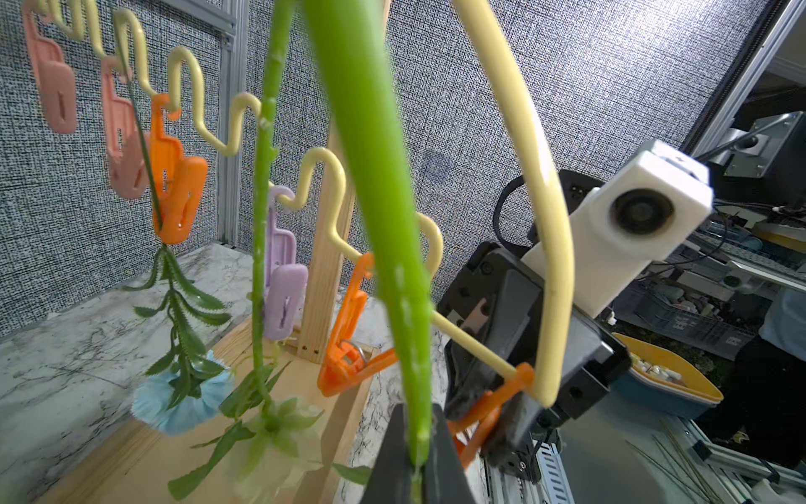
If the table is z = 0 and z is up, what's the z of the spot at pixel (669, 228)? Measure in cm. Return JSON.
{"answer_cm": 40.1}

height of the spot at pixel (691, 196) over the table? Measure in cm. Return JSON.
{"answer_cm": 41.4}

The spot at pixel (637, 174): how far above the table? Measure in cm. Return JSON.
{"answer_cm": 41.5}

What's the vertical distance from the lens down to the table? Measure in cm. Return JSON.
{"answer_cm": 40.6}

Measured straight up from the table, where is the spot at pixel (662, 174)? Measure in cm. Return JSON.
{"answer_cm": 41.8}

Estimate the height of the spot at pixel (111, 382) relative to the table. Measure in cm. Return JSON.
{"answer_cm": 0.0}

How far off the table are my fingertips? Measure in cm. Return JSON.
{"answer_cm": 32.4}

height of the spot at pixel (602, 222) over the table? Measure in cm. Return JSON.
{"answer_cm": 39.3}

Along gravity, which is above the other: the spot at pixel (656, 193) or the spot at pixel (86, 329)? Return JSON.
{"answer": "spot at pixel (656, 193)"}

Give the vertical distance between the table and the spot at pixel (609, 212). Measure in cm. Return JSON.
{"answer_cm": 39.8}

